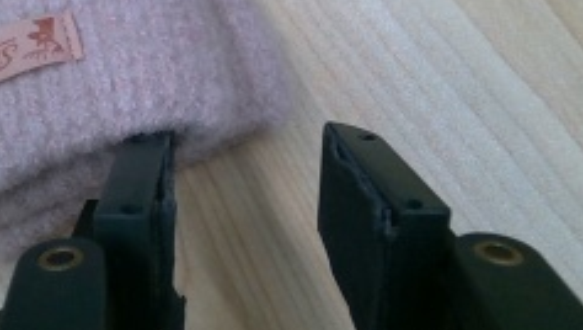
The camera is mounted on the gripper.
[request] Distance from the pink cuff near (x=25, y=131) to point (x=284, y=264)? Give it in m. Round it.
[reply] About 0.07 meters.
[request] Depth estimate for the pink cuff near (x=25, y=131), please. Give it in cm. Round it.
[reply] About 9 centimeters.
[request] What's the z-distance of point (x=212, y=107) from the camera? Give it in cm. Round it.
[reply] About 9 centimeters.
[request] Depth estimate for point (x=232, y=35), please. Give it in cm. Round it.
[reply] About 11 centimeters.
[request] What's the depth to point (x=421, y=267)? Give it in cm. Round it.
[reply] About 7 centimeters.
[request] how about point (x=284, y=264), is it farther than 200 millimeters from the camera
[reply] No.
